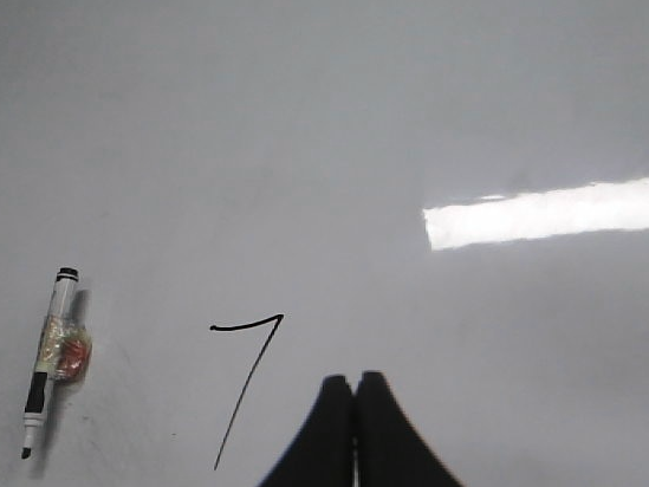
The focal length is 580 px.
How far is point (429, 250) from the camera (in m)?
0.384
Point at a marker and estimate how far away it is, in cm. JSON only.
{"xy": [43, 381], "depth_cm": 41.4}
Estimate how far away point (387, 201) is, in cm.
40.9
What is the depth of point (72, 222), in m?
0.502
